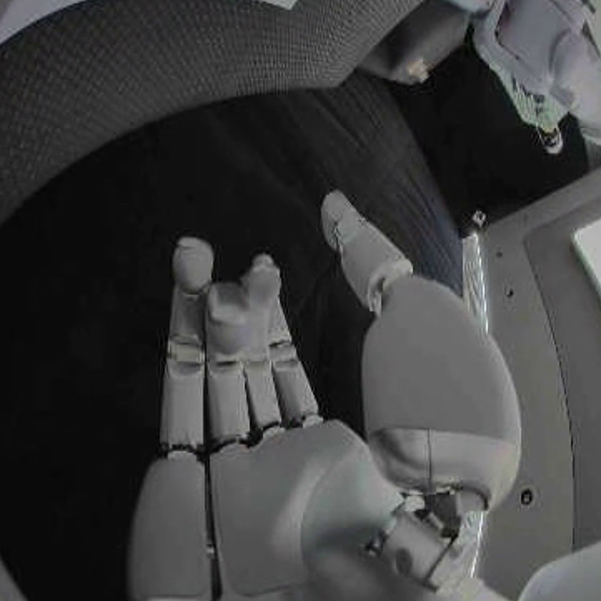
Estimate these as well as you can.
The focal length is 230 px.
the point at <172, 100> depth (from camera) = 23 centimetres
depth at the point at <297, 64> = 37 centimetres
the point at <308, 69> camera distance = 42 centimetres
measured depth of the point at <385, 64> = 102 centimetres
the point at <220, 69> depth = 25 centimetres
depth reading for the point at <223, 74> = 26 centimetres
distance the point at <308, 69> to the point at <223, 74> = 26 centimetres
